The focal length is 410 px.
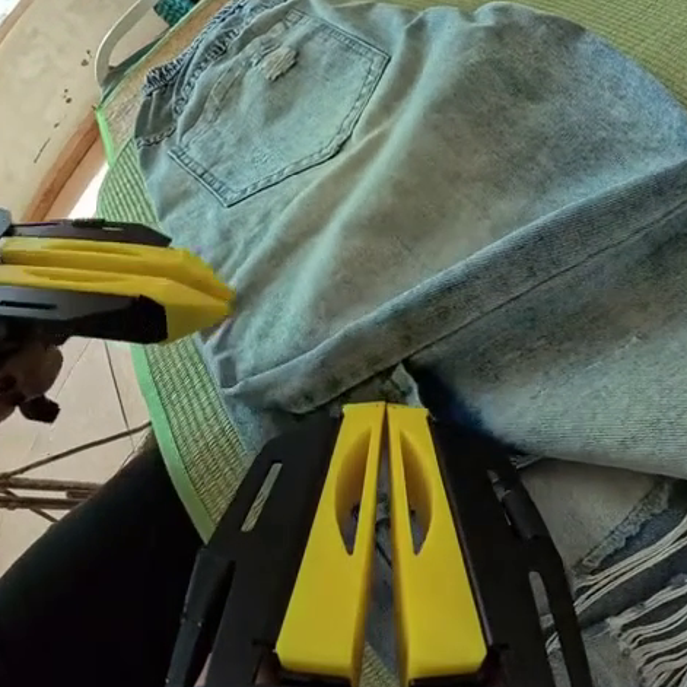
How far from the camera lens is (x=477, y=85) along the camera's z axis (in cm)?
23.1

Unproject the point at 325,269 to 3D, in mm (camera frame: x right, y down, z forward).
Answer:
(-11, -45, 246)

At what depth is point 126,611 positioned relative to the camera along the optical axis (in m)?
0.216

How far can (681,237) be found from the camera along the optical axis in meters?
0.149

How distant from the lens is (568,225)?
0.161 m

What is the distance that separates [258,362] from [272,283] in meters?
0.054

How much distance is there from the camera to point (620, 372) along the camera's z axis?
152 millimetres

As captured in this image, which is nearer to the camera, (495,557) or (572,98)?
(495,557)

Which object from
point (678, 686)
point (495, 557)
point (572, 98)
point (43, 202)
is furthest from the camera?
point (43, 202)

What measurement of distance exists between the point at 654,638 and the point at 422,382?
0.536ft

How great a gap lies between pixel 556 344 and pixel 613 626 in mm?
129

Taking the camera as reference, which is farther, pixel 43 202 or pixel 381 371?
pixel 43 202

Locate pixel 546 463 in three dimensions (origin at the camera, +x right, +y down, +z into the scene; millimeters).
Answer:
(91, 51, 164)

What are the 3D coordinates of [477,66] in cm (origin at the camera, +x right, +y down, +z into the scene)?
(8.3, -18.6, 23.3)

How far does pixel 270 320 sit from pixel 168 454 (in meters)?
0.117

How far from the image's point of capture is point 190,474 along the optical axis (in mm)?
250

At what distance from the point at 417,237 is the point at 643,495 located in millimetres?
173

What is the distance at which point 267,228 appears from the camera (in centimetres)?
28.6

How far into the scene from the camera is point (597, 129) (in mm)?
194

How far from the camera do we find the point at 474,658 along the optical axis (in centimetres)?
5.0

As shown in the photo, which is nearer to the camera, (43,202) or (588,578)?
(588,578)

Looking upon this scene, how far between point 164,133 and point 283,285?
0.311m

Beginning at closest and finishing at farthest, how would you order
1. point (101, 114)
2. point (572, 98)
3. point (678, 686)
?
point (678, 686) → point (572, 98) → point (101, 114)
